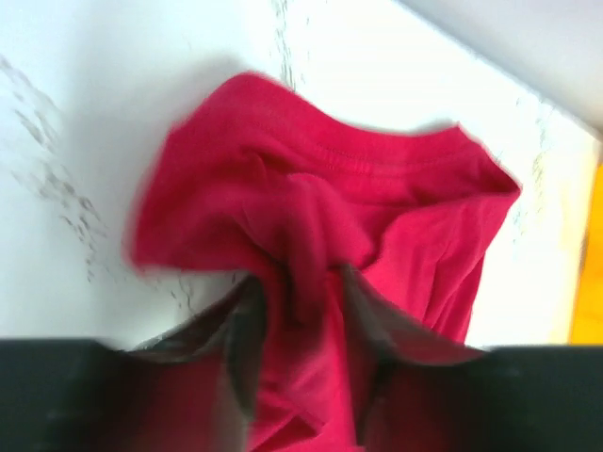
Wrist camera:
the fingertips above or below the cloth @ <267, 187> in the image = below
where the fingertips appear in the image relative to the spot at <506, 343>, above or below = above
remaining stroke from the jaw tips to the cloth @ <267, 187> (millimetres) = 20
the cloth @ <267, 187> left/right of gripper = left
